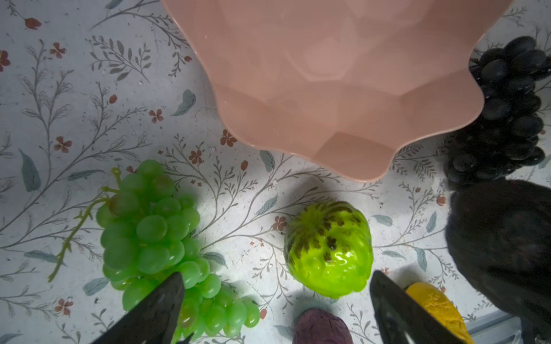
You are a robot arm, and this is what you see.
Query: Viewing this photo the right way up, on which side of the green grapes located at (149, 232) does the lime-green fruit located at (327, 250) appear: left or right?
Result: right
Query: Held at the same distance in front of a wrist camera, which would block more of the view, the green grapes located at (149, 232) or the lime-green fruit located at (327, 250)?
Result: the lime-green fruit
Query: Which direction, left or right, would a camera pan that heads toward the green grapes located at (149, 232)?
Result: left
